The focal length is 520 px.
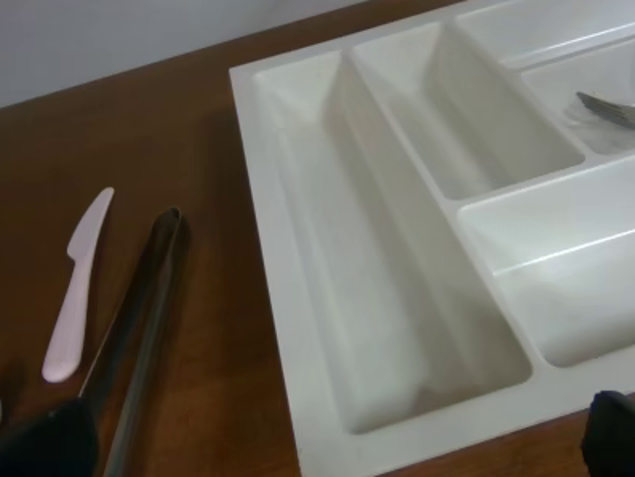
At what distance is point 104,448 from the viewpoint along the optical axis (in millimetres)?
256

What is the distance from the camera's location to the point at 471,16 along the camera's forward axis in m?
0.402

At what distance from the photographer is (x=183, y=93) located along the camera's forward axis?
20.12 inches

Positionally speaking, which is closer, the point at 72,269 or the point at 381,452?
the point at 381,452

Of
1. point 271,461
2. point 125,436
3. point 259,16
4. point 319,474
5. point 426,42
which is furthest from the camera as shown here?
point 259,16

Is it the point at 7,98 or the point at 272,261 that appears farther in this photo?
the point at 7,98

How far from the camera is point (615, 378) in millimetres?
174

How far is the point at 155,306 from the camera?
1.036 ft

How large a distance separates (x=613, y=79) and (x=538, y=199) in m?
0.152

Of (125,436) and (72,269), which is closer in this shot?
(125,436)

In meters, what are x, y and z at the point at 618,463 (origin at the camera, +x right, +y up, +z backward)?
(0.050, -0.037, -0.082)

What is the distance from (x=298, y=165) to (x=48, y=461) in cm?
31.5

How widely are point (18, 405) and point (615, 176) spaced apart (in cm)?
33.6

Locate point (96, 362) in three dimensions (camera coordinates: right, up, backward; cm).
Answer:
(-12.2, -6.9, -29.5)

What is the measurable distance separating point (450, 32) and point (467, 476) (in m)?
0.308

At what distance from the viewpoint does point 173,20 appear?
55.2 cm

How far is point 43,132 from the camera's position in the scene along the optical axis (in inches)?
20.29

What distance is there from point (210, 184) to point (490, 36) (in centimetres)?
25.4

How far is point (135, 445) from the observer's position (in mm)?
254

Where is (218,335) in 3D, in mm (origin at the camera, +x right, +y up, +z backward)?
(-54, -53, -290)

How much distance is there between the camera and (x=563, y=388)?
0.576ft

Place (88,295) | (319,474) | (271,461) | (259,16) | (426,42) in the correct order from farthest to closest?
1. (259,16)
2. (426,42)
3. (88,295)
4. (271,461)
5. (319,474)

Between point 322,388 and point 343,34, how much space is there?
1.406 ft
